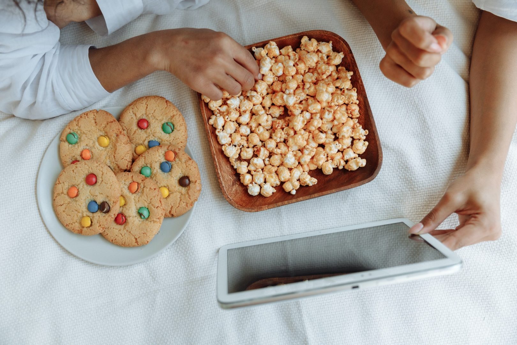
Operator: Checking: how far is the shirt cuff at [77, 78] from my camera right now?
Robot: 53.7 cm
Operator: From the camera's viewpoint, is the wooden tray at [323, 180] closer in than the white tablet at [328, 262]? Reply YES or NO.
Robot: NO
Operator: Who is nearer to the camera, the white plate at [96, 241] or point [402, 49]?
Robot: Point [402, 49]
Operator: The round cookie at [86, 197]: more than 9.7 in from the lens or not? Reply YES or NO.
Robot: YES
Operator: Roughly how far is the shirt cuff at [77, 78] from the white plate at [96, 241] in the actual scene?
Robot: 20.0 cm
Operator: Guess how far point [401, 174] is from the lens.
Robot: 57.8 cm
